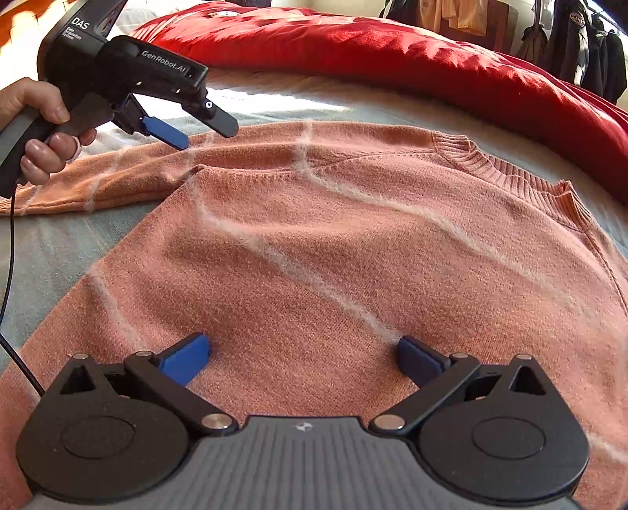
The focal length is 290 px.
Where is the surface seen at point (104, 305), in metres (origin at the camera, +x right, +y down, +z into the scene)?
(-0.121, 0.021, 0.145)

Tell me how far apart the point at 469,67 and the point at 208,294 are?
455 millimetres

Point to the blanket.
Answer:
(50,258)

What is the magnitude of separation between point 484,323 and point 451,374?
8.4cm

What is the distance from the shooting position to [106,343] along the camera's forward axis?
132mm

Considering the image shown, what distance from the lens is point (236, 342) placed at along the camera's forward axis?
0.136 m

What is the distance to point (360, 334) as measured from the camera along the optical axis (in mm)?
137

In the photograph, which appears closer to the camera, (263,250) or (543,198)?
(263,250)

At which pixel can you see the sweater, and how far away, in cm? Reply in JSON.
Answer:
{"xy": [353, 243], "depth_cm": 17.2}

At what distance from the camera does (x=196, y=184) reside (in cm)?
19.3

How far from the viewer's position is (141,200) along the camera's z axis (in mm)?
216

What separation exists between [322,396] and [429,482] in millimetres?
83

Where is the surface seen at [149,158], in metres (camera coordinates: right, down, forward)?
(-0.170, -0.122, 0.269)

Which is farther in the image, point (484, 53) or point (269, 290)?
point (484, 53)

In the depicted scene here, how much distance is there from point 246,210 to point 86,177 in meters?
0.224

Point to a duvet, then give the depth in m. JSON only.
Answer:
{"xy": [393, 55], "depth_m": 0.348}

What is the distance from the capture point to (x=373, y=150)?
24.7cm

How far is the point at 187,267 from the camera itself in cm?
16.6

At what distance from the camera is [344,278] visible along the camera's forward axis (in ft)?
0.514

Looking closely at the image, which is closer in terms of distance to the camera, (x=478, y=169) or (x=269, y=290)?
(x=269, y=290)
